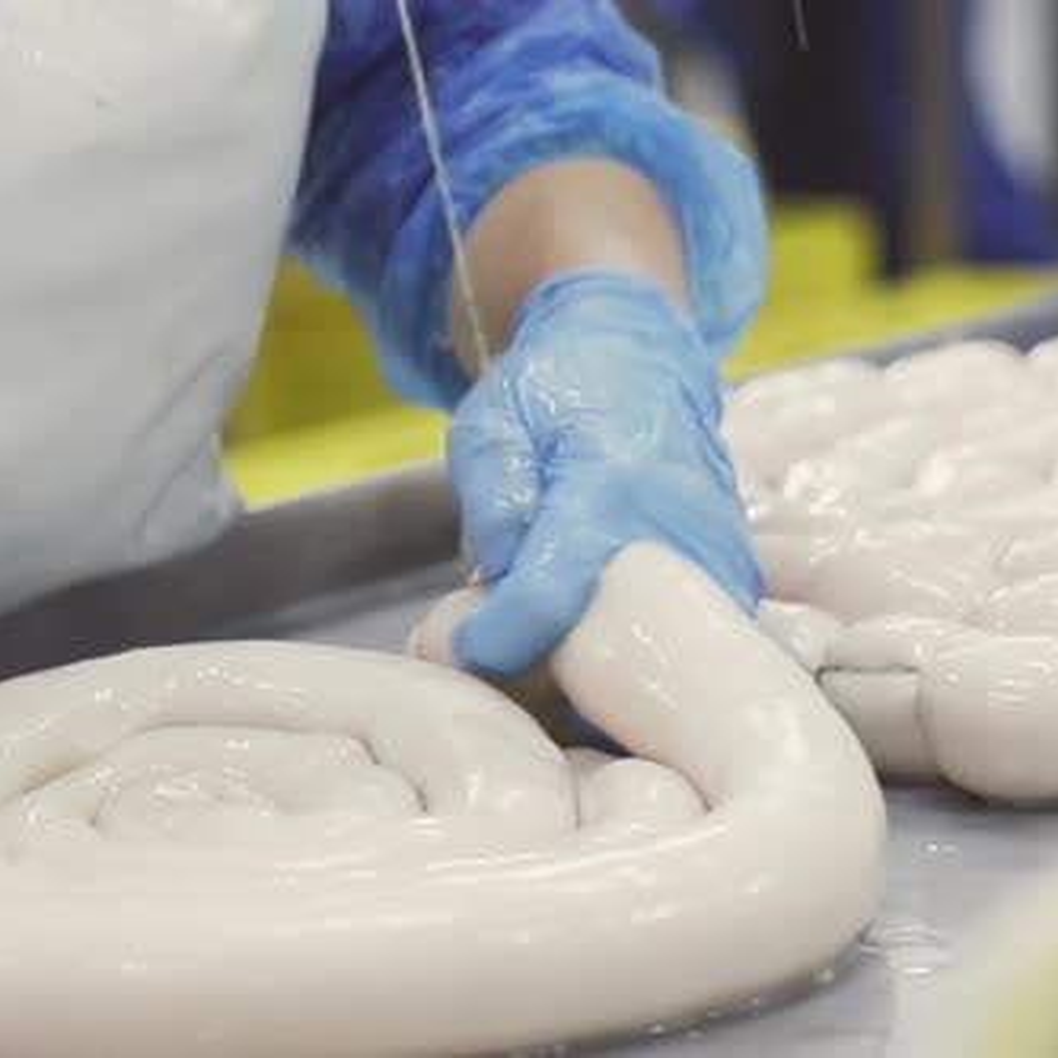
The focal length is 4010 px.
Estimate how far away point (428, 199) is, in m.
1.663
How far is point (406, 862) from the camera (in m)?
1.229
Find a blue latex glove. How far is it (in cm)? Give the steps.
Pixel: (591, 460)
Edges: (524, 667), (648, 282)
Size in pixels = √((648 − 524)² + (667 − 282)²) = 404 px
Physical size ≈ 14.8 cm
Depth = focal length × physical size / size in pixels = 4010 × 14.8 / 404 = 146.9 cm
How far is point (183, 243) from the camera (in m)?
1.552
